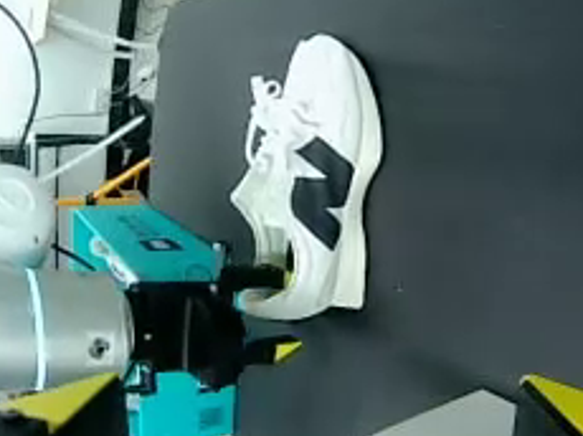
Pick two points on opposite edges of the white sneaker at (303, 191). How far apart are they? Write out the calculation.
Actual span ≈ 28.1 cm
Opposite edges: (288, 321), (323, 36)
Span in the image = sqrt((323 - 288)^2 + (321 - 36)^2) = 287 px
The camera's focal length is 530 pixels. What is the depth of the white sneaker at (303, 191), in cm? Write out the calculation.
Depth = focal length * actual span / span in the image = 530 * 28.1 / 287 = 51.9 cm
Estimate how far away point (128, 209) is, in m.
0.978
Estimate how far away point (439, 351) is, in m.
0.465
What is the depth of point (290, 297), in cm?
50.6
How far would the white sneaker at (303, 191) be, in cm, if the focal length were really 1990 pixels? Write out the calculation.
Depth = focal length * actual span / span in the image = 1990 * 28.1 / 287 = 194.8 cm
